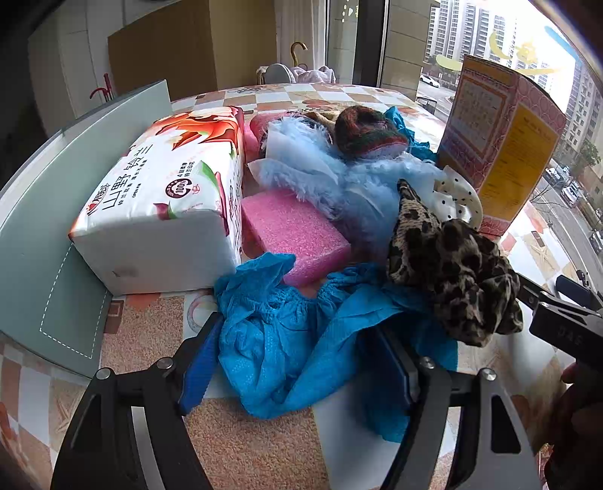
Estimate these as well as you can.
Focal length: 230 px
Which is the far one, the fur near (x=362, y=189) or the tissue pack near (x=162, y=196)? the fur
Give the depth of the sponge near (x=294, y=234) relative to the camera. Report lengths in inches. 5.3 inches
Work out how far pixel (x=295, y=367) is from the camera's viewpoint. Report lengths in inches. 3.8 inches
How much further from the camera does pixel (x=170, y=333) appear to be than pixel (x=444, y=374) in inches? 2.2 inches
